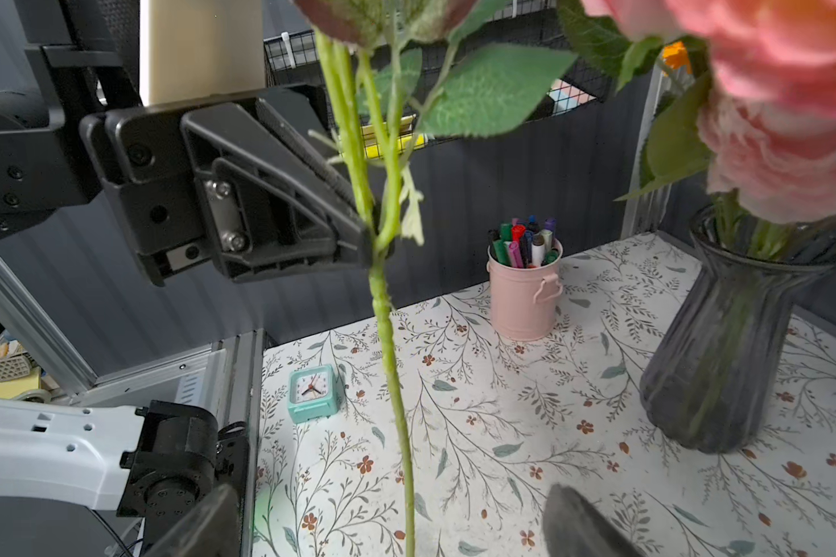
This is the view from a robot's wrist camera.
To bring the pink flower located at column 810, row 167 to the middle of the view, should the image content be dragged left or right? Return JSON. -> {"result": "left"}
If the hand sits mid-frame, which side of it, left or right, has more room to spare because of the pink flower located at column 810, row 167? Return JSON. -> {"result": "left"}
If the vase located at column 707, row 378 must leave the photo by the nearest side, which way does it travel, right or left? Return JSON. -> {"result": "right"}
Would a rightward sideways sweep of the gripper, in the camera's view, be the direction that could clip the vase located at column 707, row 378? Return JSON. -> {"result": "yes"}
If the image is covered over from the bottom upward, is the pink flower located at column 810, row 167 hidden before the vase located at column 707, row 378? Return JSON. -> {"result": "no"}
